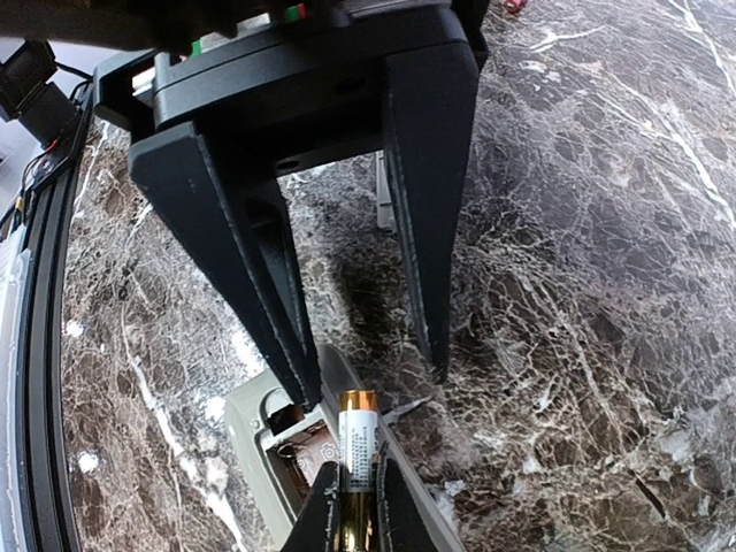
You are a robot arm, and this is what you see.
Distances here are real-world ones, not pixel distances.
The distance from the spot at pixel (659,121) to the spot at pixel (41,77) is 54.3 centimetres.
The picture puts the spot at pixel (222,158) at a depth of 8.3 centimetres.
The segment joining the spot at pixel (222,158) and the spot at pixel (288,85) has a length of 2.3 centimetres.
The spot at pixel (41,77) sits 30.0 centimetres from the camera.
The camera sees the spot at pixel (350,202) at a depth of 17.6 centimetres.
